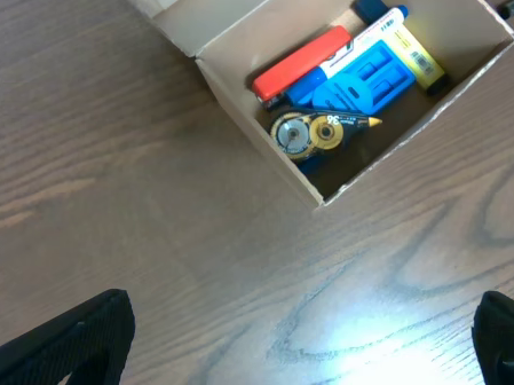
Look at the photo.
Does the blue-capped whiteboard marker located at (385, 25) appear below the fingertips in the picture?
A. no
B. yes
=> A
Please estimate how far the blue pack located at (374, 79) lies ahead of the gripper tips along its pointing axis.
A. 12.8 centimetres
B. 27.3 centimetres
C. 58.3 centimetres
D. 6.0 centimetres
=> B
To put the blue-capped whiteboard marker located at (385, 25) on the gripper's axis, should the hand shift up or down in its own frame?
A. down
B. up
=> B
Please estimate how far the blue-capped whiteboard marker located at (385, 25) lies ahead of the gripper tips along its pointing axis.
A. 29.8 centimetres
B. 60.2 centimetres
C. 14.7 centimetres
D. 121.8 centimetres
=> A
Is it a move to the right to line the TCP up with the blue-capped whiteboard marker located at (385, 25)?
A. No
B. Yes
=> B
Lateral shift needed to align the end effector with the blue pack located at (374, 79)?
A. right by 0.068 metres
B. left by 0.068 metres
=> A
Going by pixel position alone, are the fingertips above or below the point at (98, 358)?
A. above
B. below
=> A
